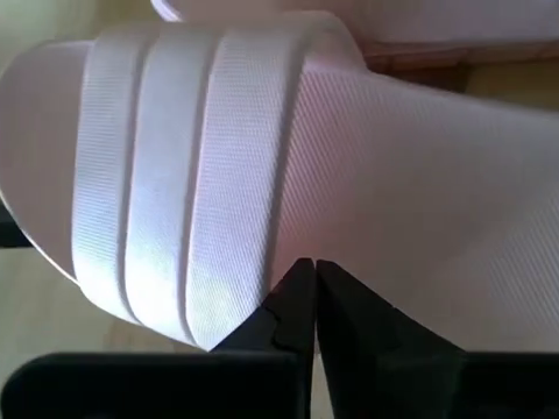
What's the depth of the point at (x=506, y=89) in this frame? 13.5 cm.
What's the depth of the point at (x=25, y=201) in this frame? 14.7 cm.
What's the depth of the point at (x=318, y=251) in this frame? 13.1 cm.
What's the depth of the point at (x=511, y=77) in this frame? 13.4 cm.
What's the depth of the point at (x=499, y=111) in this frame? 11.7 cm.
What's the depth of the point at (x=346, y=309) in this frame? 7.3 cm.
